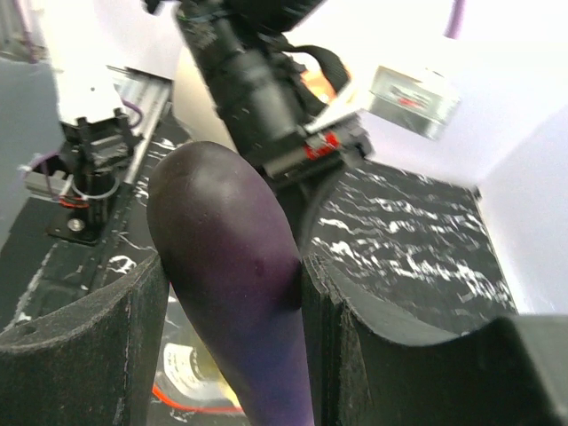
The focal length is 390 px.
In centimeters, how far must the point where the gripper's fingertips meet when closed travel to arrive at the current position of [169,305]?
38.6

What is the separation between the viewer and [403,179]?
852mm

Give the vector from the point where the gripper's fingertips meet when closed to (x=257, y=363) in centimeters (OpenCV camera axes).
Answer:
(0.8, 4.1, 0.2)

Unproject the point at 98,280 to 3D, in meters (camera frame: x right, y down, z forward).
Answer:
(-0.243, 0.088, 0.484)

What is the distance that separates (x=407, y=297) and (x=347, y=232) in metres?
0.147

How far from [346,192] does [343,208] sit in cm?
4.6

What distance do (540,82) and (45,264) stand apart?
0.883m

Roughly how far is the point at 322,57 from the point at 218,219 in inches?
5.48

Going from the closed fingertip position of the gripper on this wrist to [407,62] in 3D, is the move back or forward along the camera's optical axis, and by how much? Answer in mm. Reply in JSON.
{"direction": "forward", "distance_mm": 48}

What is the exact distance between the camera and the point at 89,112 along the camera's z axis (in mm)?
436

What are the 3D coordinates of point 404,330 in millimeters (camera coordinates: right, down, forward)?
(22, 22, 72)

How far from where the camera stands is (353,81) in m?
0.202

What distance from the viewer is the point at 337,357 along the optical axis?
95 mm

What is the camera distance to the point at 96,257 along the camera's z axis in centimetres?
50.2

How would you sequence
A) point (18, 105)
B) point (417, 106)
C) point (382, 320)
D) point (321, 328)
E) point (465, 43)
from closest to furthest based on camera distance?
point (382, 320) < point (321, 328) < point (417, 106) < point (18, 105) < point (465, 43)

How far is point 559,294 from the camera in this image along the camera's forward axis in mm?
687

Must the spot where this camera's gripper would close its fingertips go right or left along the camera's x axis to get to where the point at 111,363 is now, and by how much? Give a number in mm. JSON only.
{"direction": "left", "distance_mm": 20}

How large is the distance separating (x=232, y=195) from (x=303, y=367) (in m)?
0.089

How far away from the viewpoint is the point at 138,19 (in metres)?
0.688

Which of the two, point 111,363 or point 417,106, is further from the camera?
point 417,106

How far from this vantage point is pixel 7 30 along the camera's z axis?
672mm

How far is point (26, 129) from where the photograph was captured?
58.9cm

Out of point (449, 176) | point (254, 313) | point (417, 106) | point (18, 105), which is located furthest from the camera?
point (449, 176)

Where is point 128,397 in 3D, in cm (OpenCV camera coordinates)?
(-4.0, 4.7, 9.5)

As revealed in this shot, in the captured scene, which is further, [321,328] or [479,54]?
[479,54]

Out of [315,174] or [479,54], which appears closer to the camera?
[315,174]

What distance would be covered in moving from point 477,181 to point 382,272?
1.403 feet
